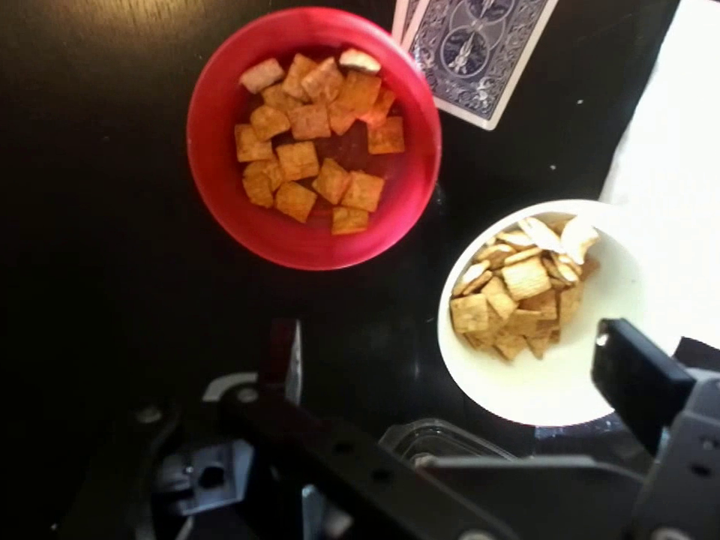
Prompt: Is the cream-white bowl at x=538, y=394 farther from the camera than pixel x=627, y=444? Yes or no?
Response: No.

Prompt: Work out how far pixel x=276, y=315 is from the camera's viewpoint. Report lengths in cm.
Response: Depth: 33 cm.

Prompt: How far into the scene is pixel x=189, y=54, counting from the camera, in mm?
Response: It's 290 mm away.

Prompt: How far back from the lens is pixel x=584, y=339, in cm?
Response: 30 cm or so.

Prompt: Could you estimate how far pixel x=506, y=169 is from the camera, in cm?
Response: The depth is 30 cm.

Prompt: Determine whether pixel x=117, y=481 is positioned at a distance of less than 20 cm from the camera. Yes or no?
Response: Yes.

